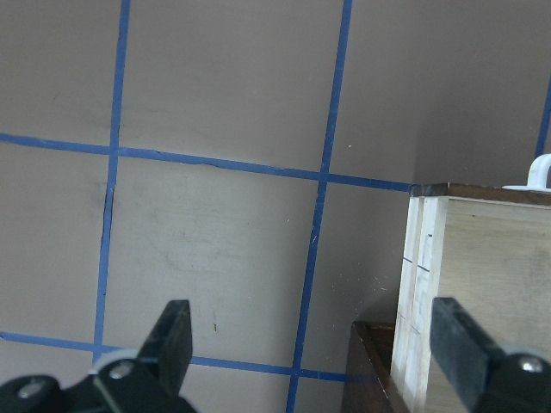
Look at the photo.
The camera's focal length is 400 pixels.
What's the along-axis gap between the gripper tips and the drawer at x=482, y=285?
a) 10 cm
b) 6 cm
c) 17 cm

c

How far left/right must the TCP travel to sit in line with the drawer at x=482, y=285?
a) 15 cm to the left
b) 15 cm to the right

b

